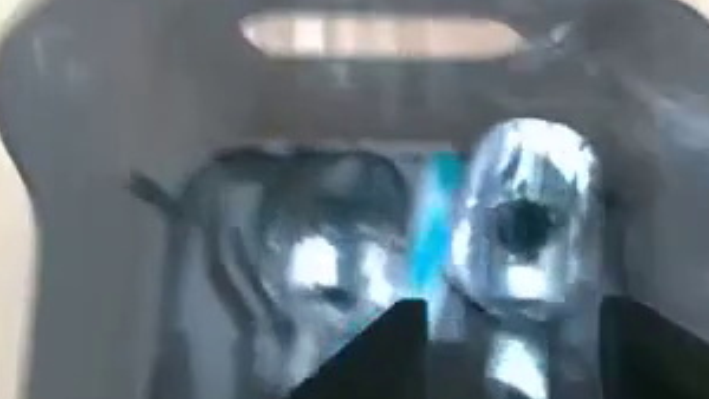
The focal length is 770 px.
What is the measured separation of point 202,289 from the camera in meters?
0.208

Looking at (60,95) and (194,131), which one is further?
(194,131)

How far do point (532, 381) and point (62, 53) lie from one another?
0.435ft

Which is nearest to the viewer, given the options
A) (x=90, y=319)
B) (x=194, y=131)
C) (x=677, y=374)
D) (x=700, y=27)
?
(x=677, y=374)

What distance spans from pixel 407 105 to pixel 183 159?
60 millimetres

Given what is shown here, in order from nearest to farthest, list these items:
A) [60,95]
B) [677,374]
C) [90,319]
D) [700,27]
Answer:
[677,374]
[700,27]
[60,95]
[90,319]

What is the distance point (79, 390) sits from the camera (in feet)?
0.594

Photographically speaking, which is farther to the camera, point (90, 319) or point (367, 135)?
point (367, 135)

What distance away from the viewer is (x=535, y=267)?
0.629 feet

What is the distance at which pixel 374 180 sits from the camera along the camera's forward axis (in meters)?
0.212

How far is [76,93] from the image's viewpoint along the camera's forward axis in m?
0.156

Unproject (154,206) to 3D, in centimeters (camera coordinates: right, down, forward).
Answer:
(-5.1, 0.2, 20.7)

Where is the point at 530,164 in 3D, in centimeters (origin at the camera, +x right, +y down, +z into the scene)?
(4.5, -0.9, 19.1)

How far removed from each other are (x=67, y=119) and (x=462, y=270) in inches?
3.86

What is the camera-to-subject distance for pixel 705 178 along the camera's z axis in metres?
0.154

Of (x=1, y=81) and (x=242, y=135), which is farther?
(x=242, y=135)

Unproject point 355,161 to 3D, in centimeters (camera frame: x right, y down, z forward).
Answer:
(0.1, -1.0, 21.4)

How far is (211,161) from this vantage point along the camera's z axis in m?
0.215

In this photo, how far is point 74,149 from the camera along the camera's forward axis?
164mm

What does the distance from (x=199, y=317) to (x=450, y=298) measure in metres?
0.066

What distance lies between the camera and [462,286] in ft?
0.646

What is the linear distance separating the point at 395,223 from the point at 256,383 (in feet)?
0.180

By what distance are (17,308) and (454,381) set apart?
117mm
